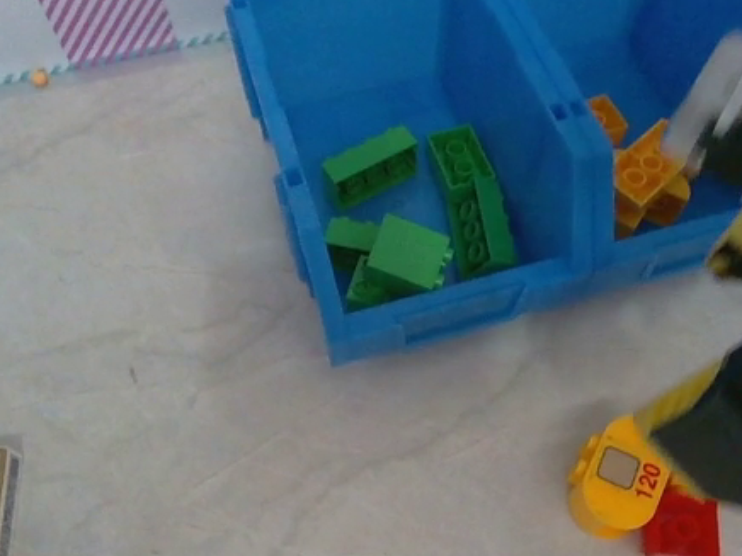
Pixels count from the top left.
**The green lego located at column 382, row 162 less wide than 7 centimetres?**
Yes

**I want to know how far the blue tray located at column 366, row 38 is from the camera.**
Roughly 44.6 centimetres.

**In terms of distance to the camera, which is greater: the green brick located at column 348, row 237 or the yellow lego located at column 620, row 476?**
I'd go with the green brick.

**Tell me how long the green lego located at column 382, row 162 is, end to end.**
I'd say 6.5 centimetres.

